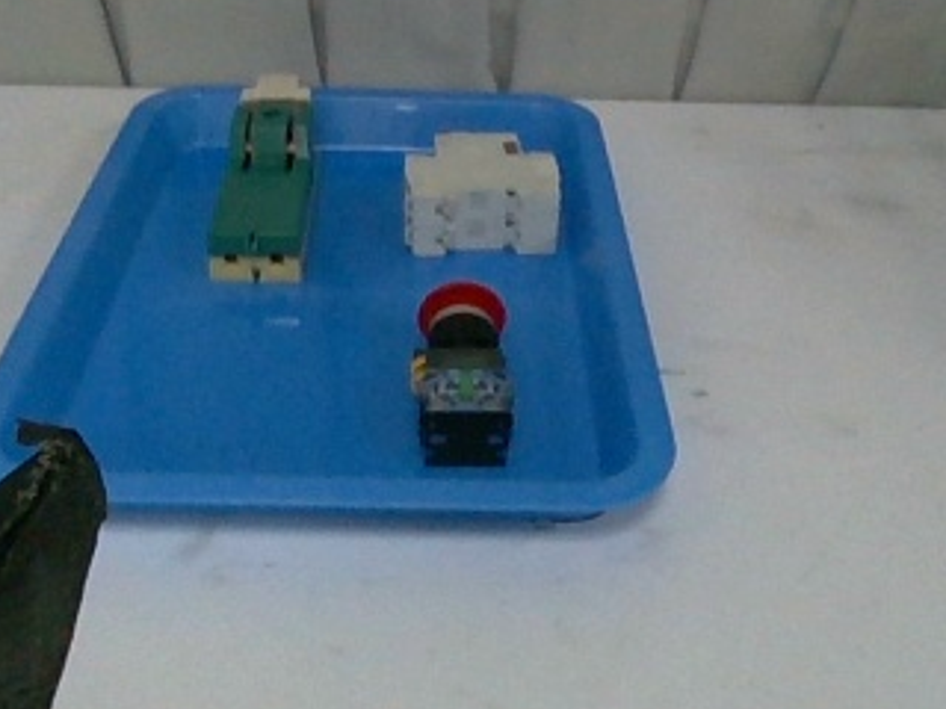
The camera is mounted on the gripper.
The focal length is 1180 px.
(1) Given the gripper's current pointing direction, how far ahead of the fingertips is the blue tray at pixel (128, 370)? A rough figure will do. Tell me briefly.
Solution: Roughly 0.32 m ahead of the tips.
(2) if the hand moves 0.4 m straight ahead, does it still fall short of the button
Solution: No
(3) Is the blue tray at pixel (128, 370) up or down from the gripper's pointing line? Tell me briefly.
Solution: Go down.
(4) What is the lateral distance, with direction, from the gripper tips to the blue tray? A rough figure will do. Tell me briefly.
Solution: Best guess: 0.14 m to the left.
